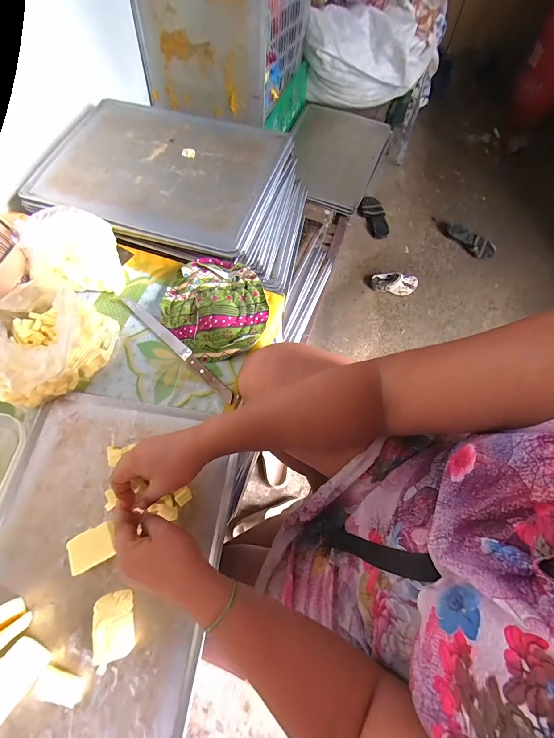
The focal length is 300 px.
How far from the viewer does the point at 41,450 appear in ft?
1.493

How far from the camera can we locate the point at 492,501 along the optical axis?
0.779 ft

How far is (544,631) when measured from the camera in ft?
0.549

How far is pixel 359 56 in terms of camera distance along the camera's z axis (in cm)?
106.4

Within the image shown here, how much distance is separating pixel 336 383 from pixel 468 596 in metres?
0.201

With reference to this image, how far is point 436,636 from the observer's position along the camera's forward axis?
22.3 cm

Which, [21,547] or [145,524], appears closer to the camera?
[145,524]

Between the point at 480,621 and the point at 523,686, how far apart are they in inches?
1.51

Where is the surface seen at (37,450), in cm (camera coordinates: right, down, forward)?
(-36.5, 12.4, 45.4)

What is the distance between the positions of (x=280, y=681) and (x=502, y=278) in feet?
5.480

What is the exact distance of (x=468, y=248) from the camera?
1.387m

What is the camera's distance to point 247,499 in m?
1.139

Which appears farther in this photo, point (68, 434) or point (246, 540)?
point (246, 540)

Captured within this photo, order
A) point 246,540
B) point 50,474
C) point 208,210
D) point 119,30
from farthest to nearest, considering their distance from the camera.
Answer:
point 119,30, point 246,540, point 208,210, point 50,474

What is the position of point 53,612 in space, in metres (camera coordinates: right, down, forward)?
(-0.294, 0.320, 0.393)

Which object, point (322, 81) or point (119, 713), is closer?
point (119, 713)

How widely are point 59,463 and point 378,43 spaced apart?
1.545m

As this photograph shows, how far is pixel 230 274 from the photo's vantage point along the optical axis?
542 mm

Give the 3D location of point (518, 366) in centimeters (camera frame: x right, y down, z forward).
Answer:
(18.2, -0.2, 22.6)

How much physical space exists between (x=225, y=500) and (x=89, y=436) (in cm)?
23.3

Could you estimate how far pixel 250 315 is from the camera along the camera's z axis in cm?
51.7

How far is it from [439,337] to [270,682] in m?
1.344

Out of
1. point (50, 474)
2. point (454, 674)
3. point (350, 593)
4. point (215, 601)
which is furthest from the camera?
point (50, 474)
